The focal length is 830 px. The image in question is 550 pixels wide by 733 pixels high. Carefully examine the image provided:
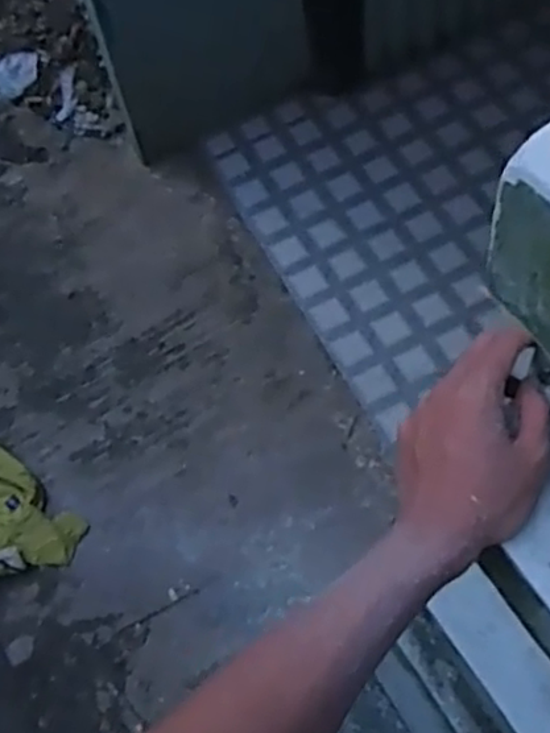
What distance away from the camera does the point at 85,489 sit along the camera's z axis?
171.6cm

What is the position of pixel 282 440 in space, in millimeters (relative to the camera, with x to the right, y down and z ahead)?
(16, 158, 1751)

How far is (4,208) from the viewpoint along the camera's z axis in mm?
2135

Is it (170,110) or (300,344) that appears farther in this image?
(170,110)

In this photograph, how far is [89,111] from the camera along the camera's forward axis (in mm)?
2376

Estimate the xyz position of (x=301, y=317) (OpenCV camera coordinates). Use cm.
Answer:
(5.7, -10.9, 188.0)

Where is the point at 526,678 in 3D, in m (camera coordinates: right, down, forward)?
(0.222, 0.276, 0.732)

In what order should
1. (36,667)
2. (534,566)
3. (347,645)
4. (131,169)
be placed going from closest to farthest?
(347,645) → (534,566) → (36,667) → (131,169)

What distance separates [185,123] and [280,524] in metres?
1.086

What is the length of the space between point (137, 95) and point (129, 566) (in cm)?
113.9

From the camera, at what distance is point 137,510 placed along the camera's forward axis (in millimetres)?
1688

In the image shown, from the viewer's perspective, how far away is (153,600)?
158.5 cm

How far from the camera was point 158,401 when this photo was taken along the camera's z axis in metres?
1.817

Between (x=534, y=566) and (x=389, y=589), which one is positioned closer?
(x=389, y=589)

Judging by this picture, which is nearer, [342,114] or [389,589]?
[389,589]

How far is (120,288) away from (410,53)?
0.913m

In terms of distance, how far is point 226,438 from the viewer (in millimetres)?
1764

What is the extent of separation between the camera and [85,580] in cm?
161.6

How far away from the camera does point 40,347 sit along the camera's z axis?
1.935 metres

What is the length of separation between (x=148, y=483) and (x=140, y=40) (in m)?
1.019

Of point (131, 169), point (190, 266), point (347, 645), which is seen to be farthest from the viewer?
point (131, 169)

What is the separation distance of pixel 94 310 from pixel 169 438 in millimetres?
412

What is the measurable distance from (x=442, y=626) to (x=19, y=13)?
2.475 meters
